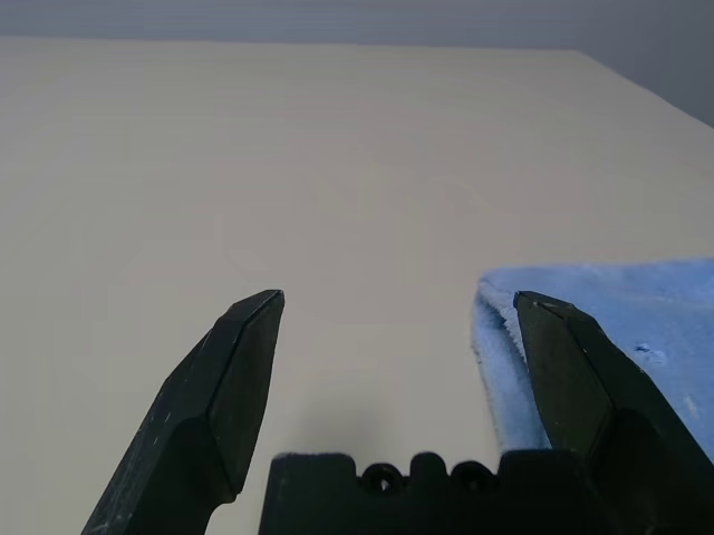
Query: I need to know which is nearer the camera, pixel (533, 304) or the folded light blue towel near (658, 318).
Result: Pixel (533, 304) sits closer.
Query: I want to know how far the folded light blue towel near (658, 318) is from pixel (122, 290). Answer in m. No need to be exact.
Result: Looks like 0.28 m.
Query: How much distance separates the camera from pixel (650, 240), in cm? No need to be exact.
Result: 30 cm, roughly.
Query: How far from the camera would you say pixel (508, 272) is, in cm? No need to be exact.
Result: The camera is 25 cm from pixel (508, 272).
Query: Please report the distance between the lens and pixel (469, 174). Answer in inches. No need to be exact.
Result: Depth: 15 in.
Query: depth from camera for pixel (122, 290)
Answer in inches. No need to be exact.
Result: Its depth is about 10 in.
